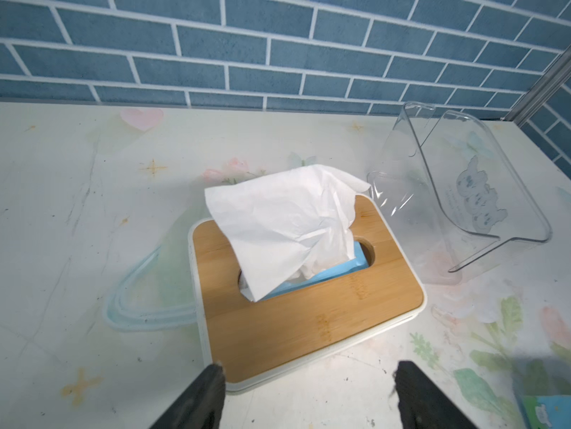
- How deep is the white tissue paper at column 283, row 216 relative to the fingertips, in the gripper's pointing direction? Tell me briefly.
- 2.2 in in the pointing direction.
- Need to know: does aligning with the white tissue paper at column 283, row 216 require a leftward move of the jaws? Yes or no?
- yes
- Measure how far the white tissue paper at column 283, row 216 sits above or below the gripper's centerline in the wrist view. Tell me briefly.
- Approximately 1.4 in up.
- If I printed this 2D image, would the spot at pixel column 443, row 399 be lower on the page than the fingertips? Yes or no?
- Yes.
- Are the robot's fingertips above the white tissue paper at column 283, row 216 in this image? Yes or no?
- No.
